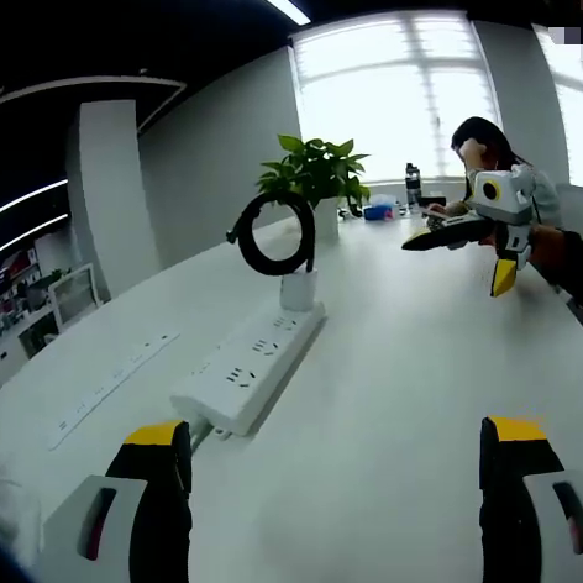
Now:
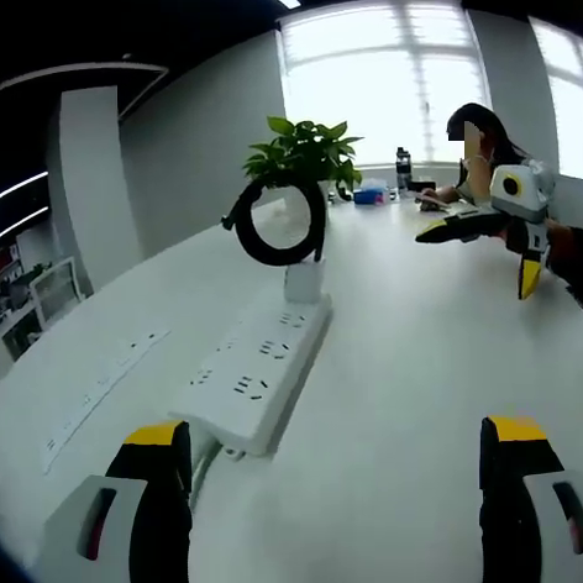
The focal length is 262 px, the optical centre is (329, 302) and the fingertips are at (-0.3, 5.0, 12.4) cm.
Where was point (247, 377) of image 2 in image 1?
[239, 369]
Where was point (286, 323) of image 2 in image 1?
[279, 326]
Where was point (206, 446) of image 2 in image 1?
[198, 427]
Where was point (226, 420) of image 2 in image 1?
[217, 403]
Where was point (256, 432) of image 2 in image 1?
[242, 414]
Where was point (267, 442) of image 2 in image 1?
[251, 423]
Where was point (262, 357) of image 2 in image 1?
[254, 353]
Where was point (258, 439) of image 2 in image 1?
[244, 420]
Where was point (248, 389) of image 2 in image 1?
[239, 379]
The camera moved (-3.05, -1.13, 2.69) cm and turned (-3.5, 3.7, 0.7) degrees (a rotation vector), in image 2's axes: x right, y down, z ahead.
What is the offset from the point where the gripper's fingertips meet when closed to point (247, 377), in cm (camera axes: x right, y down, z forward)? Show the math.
Same point in image 1: (239, 369)
Lens distortion: too large to triangulate
Estimated depth ≈ 19.6 cm
Right of the camera ≈ -6.6 cm
Down from the camera ≈ 6.0 cm
Offset = (right, down, depth) - fingertips = (-6.6, 6.0, 19.6) - (-0.3, 5.0, 12.4) = (-6.3, 1.0, 7.2) cm
Between the fingers? no
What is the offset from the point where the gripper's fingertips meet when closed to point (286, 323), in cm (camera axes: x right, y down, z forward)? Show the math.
Same point in image 1: (279, 326)
Lens distortion: small
Corrected for the turn = (279, 326) rotated by (3.5, -3.7, -0.7) degrees = (262, 311)
Shift in x = 262 - 286 = -24 px
Pixels from centre = 262 - 329 = -67 px
Depth = (focal length · move right - pixels from centre · move ahead) / shift = (262 · (-3.05) - (-67) · 2.69) / (-24) = (-799.1 - (-180.23)) / (-24) = -618.87 / (-24) = 25.8 cm
Right of the camera = (x - centre x) · depth / focal length = (286 - 329) · 25.8 / 262 = -4.2 cm
Down from the camera = (y - centre y) · depth / focal length = (323 - 302) · 25.8 / 262 = 2.1 cm
Offset = (right, down, depth) - fingertips = (-4.2, 2.1, 25.8) - (-0.3, 5.0, 12.4) = (-3.9, -2.9, 13.4) cm
Between the fingers? no
